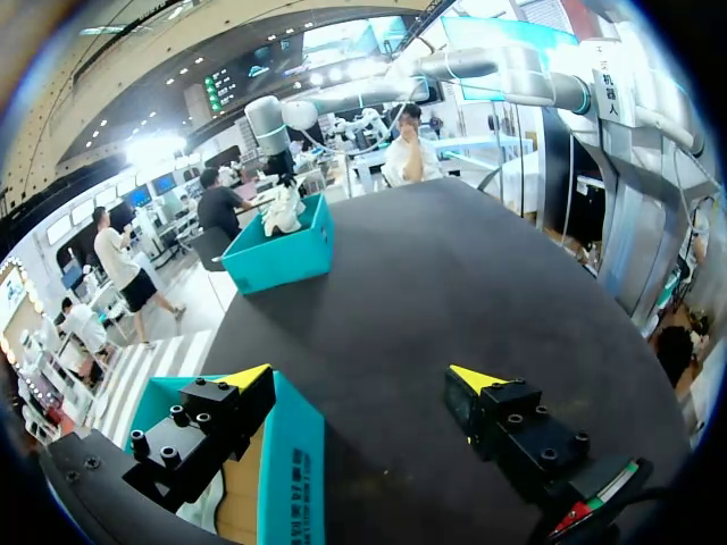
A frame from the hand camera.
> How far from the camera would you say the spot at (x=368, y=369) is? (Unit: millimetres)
Approximately 389 mm
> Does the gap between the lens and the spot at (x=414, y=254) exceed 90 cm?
Nope
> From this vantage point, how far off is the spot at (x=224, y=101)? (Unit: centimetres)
Approximately 462.1 cm
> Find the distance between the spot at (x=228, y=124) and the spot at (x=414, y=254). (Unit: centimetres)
Approximately 750.6 cm
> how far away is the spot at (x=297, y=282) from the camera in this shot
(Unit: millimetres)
Approximately 668 mm
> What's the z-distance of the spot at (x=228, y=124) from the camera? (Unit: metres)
Approximately 5.173 m
